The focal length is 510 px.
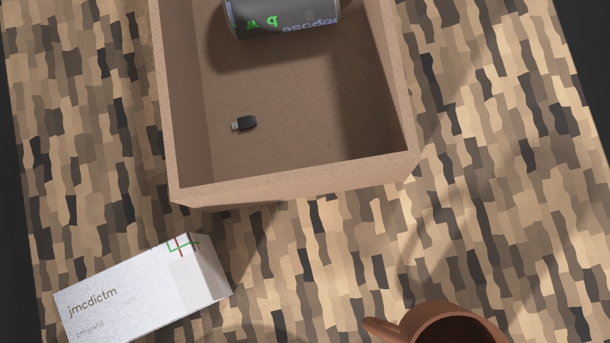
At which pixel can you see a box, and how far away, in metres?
(143, 292), 0.443 metres

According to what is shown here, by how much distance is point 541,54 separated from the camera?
520mm

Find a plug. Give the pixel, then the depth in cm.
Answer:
(244,123), 52.7 cm

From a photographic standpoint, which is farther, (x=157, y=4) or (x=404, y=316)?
(x=404, y=316)

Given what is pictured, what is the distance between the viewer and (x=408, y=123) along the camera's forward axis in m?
0.40

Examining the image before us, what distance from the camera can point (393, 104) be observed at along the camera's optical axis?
43.9 cm

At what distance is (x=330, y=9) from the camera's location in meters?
0.49

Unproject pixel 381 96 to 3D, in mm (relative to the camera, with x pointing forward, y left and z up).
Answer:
(517, -77, 76)

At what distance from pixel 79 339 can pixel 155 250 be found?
0.10 m

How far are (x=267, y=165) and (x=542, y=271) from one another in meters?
0.29

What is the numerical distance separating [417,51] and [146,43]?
0.962 ft

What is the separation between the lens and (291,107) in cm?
53.1

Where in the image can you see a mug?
(439, 328)

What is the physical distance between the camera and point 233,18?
0.49 meters

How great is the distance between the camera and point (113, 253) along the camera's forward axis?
0.53 metres

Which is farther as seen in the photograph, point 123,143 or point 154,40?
point 123,143

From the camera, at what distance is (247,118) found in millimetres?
527

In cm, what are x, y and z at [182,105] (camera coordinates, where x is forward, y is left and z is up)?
(45.6, 10.9, 5.9)

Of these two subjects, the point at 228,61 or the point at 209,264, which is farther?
the point at 228,61

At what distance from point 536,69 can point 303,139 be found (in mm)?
246
